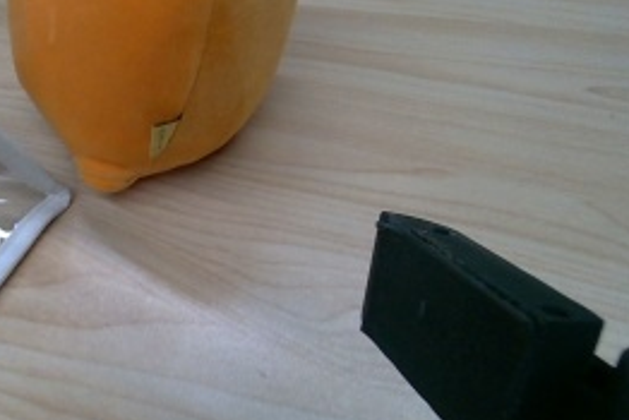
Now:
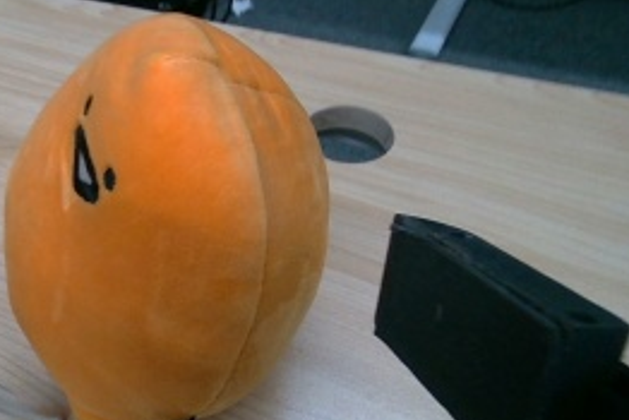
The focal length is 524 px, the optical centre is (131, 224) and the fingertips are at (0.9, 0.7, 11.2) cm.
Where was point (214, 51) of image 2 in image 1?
out of view
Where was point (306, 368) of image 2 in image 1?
[276, 129]
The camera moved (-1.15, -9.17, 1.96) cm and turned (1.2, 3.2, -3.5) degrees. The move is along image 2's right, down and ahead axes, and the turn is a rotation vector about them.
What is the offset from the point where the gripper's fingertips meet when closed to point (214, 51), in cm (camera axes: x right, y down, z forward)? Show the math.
Same point in image 1: out of view, so can't triangulate
Depth by eye ≈ 14.3 cm
Right of the camera = (x - centre x) * depth / focal length = (214 - 131) * 14.3 / 524 = 2.3 cm
Down from the camera = (y - centre y) * depth / focal length = (51 - 224) * 14.3 / 524 = -4.7 cm
Offset = (right, down, depth) - fingertips = (2.3, -4.7, 14.3) - (0.9, 0.7, 11.2) = (1.4, -5.4, 3.1) cm
Between the fingers? no
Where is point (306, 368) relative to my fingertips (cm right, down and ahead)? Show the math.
Same point in image 1: (276, 129)
Lens distortion: small
Corrected for the turn = (276, 129) rotated by (-1.2, -3.2, 3.5) degrees = (250, 150)
Parallax in y = 150 - 368 = -218 px
Pixels from centre = 150 - 224 = -74 px
Depth = (focal length * move down - pixels from centre * move ahead) / parallax = (524 * (-9.17) - (-74) * 1.96) / (-218) = (-4805.08 - (-145.04)) / (-218) = -4660.04 / (-218) = 21.4 cm
Right of the camera = (x - centre x) * depth / focal length = (306 - 131) * 21.4 / 524 = 7.1 cm
Down from the camera = (y - centre y) * depth / focal length = (368 - 224) * 21.4 / 524 = 5.9 cm
Offset = (right, down, depth) - fingertips = (7.1, 5.9, 21.4) - (0.9, 0.7, 11.2) = (6.2, 5.2, 10.2) cm
Between the fingers? no
